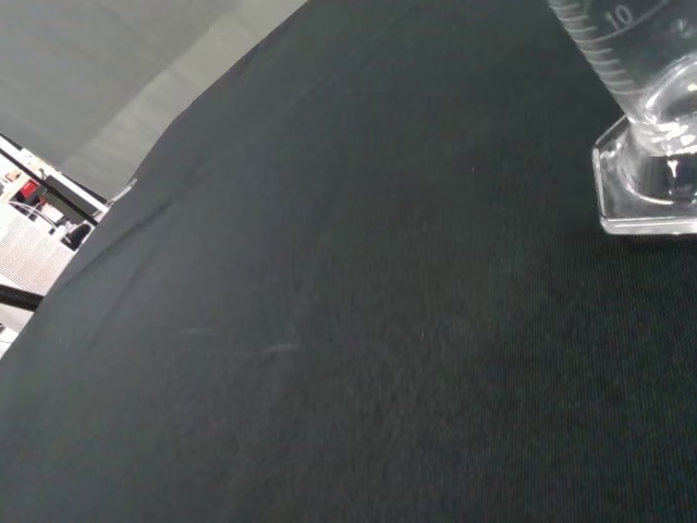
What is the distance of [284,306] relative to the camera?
266 mm

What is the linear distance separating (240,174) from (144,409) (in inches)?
7.92

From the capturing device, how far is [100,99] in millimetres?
2041

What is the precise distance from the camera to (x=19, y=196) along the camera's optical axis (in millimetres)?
4886

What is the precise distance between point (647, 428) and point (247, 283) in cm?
21.7

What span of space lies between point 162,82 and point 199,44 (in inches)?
7.46

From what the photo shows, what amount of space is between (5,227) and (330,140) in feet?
9.45

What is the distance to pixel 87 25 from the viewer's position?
1.86 meters

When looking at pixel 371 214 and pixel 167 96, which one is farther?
pixel 167 96

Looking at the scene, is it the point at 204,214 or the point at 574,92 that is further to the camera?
the point at 204,214

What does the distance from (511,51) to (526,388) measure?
0.17 m

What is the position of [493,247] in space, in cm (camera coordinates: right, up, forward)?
(4.1, 0.4, 19.1)

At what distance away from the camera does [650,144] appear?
156mm

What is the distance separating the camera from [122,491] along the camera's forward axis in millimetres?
261

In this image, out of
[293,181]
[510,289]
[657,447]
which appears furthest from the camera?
[293,181]

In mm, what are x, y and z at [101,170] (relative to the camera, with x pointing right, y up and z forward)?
(-840, 311, 2255)

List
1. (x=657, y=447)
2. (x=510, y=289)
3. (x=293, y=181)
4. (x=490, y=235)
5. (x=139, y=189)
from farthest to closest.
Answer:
(x=139, y=189), (x=293, y=181), (x=490, y=235), (x=510, y=289), (x=657, y=447)

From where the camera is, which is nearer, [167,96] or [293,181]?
[293,181]

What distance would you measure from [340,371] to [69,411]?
24.0 cm

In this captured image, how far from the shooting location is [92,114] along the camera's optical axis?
208.7 centimetres

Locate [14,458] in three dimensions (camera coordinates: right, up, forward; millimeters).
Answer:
(-199, -116, 396)

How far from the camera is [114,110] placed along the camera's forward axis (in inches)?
81.44

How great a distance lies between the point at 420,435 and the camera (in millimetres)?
163
